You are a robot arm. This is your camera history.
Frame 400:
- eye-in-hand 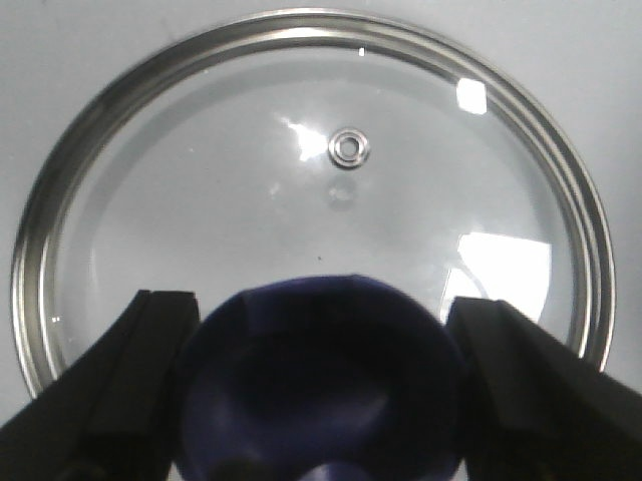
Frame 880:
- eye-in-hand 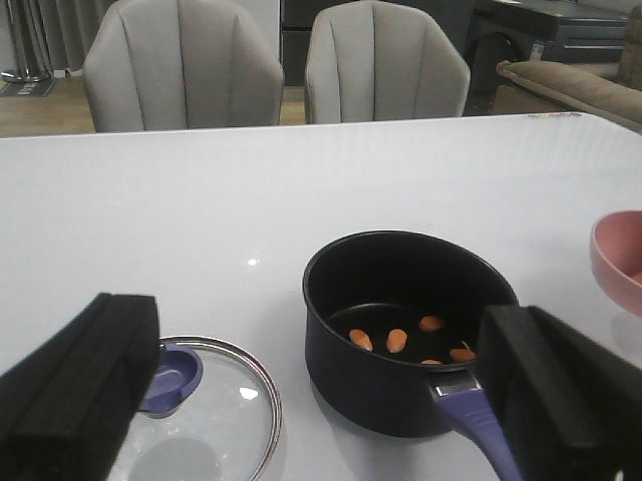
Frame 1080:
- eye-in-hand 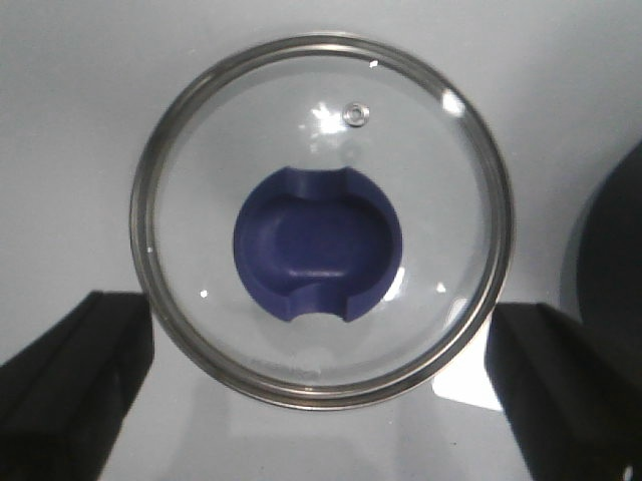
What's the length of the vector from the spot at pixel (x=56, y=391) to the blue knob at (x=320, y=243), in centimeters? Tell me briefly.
Approximately 12.1 cm.
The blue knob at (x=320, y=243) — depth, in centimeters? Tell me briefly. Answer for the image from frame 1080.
Somewhere near 18.6 cm.
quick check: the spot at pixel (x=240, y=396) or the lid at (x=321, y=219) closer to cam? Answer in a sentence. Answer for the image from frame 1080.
It looks like the lid at (x=321, y=219) is nearer.
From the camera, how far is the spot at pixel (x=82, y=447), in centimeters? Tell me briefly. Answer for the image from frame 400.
7.0 cm or so.
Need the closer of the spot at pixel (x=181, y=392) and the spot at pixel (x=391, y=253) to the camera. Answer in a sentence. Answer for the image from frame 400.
That's the spot at pixel (x=181, y=392).
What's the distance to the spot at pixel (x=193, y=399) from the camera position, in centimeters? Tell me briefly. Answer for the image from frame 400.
Roughly 8.5 cm.
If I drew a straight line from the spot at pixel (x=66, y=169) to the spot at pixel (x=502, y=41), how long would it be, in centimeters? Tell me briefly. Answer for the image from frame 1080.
~20.9 cm
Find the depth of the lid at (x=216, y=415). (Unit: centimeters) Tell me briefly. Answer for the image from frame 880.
Looks like 38.4 cm.
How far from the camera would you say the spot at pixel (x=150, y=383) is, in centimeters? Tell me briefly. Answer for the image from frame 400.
Maybe 8.0 cm.
